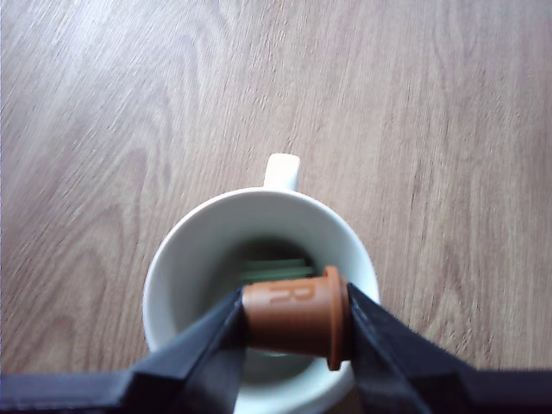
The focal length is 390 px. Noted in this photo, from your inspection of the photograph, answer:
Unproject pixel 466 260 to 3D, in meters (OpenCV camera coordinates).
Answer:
(0.108, 0.030, 0.224)

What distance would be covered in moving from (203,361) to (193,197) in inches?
6.11

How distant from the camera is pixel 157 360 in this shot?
8.5cm

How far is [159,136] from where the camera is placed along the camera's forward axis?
24.6 centimetres

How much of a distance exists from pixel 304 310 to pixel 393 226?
0.139m

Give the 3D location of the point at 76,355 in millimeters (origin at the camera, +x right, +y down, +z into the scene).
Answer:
(-102, 76, 201)

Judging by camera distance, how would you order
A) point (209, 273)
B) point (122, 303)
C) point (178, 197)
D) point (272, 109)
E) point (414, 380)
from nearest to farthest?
point (414, 380) → point (209, 273) → point (122, 303) → point (178, 197) → point (272, 109)

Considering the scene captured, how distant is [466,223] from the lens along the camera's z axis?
0.231 m

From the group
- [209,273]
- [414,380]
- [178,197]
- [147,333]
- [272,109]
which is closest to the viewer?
[414,380]

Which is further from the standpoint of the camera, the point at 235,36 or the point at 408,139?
the point at 235,36

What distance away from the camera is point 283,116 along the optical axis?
9.98 inches

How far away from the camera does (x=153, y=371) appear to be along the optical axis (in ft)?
0.261

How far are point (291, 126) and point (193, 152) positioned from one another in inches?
2.51

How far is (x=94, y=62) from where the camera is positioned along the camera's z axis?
0.865ft

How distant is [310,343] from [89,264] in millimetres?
158

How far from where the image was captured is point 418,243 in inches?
8.93

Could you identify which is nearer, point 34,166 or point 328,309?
point 328,309

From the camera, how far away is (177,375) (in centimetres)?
7.7

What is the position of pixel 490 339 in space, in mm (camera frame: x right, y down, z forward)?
(114, 70, 209)

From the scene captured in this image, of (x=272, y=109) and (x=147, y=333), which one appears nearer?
(x=147, y=333)

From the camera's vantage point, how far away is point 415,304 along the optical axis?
0.215m

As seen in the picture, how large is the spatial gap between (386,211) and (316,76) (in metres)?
0.104

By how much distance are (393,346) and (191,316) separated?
102 millimetres
